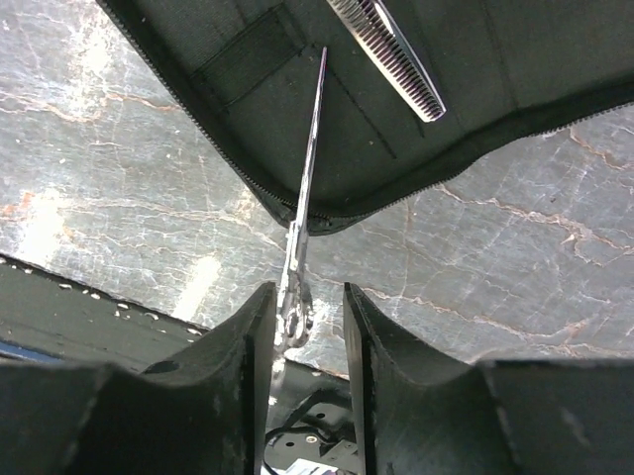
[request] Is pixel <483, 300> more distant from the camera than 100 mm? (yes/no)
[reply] yes
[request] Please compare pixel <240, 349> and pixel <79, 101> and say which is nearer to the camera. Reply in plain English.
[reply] The closer one is pixel <240, 349>.
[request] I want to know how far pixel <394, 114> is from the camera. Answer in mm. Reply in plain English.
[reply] Approximately 150 mm.
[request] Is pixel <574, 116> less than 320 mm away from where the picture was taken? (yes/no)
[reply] yes
